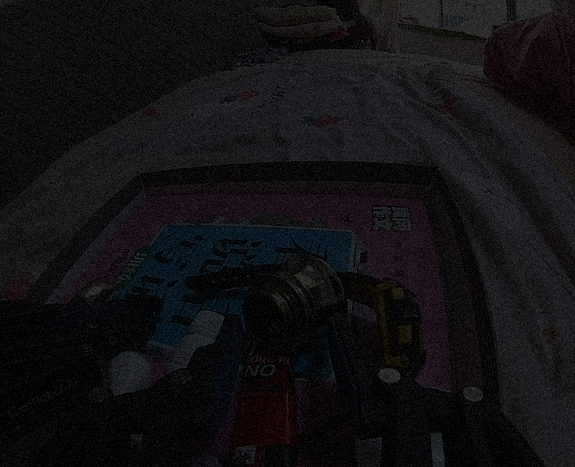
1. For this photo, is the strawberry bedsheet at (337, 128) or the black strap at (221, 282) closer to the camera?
It looks like the black strap is nearer.
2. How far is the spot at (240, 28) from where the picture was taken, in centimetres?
It's 125.3 cm away.
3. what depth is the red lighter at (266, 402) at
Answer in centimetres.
It's about 9.2 cm away.
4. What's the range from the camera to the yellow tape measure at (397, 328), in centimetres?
I'd estimate 9.5 cm.
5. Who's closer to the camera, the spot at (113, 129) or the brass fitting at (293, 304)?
The brass fitting at (293, 304) is in front.
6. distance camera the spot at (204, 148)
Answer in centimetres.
It's 38.8 cm away.
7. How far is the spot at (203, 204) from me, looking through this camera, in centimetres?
Looks like 26.3 cm.
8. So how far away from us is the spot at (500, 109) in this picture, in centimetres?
Maybe 47.5 cm.
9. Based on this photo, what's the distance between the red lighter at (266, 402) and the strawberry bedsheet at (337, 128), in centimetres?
Approximately 35.9 cm.
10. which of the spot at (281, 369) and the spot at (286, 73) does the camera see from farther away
The spot at (286, 73) is farther.
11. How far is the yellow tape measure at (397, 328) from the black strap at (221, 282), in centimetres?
Best guess: 10.4 cm.
